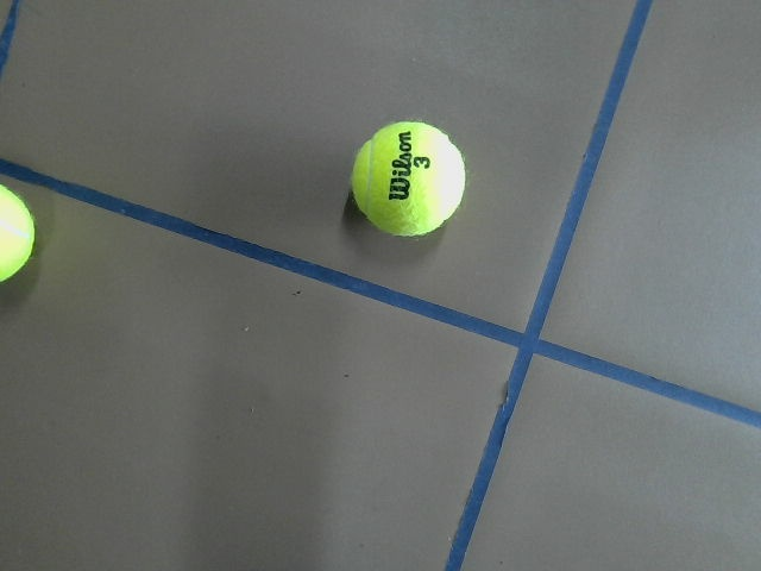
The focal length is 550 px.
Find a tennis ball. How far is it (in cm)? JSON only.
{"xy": [408, 175], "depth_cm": 30.7}
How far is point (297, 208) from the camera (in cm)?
37.1
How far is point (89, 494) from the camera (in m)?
0.371
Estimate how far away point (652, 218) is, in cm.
37.0
